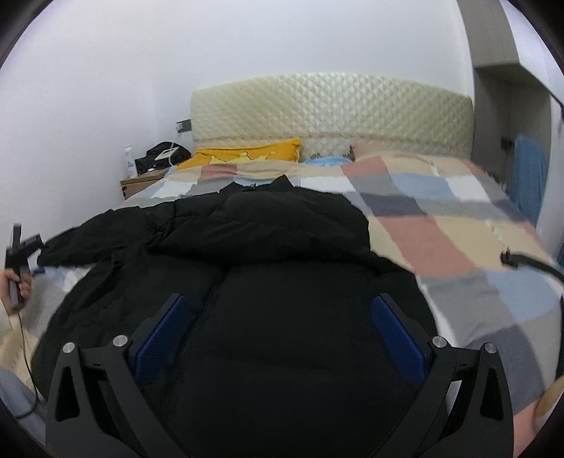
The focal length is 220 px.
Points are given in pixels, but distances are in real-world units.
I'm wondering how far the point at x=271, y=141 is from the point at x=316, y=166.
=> about 393mm
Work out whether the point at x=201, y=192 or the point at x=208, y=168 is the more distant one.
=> the point at x=208, y=168
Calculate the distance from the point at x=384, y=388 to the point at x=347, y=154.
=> about 1121mm
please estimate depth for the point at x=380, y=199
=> about 617mm
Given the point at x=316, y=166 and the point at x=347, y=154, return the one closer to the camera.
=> the point at x=316, y=166
